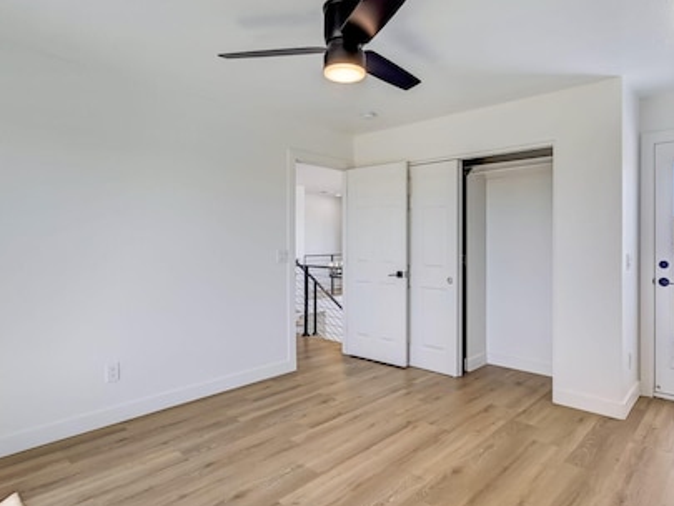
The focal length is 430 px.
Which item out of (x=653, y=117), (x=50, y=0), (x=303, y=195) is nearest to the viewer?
(x=50, y=0)

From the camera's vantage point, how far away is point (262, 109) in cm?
395

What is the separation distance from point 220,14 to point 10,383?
256 cm

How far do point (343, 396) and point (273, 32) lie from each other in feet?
9.12

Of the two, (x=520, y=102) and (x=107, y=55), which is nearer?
(x=107, y=55)

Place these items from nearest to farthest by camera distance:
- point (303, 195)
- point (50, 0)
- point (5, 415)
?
point (50, 0) < point (5, 415) < point (303, 195)

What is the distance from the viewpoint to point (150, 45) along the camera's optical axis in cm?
275

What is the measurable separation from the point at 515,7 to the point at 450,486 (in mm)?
2569

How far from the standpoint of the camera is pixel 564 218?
333 centimetres

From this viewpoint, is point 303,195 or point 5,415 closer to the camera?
point 5,415

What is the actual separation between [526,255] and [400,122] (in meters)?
1.86

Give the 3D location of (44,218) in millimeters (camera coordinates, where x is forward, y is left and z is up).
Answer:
(2922, 1898, 228)

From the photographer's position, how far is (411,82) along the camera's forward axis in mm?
2536

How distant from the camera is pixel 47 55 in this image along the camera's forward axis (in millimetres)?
2914

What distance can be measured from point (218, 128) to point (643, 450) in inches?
154

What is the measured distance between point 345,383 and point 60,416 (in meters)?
2.17

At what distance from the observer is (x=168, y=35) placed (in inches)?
103

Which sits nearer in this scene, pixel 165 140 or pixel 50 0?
pixel 50 0

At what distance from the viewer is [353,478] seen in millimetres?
2425

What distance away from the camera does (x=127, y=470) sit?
8.54 ft

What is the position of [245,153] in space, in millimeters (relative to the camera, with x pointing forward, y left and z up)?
(3967, 819, 909)

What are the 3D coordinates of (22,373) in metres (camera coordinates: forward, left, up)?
(2.86, 1.97, -0.76)

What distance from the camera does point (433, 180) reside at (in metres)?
4.28
